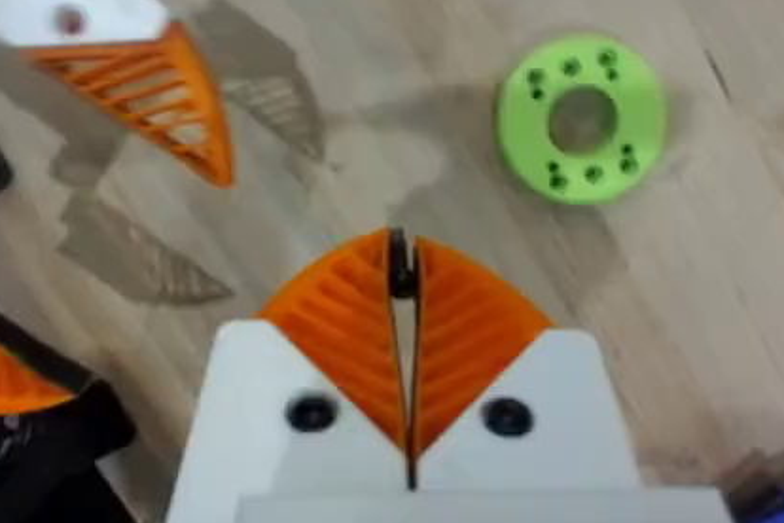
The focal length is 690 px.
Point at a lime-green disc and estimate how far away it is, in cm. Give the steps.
Location: (582, 116)
Opposite edges: (522, 180), (641, 60)
Size in the image = √((641 − 522)² + (180 − 60)²) = 169 px
Physical size ≈ 8.7 cm
Distance from the camera = focal length × physical size / size in the image = 690 × 8.7 / 169 = 35.5 cm
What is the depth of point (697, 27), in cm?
37.4
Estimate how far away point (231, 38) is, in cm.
39.0
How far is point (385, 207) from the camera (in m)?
0.405
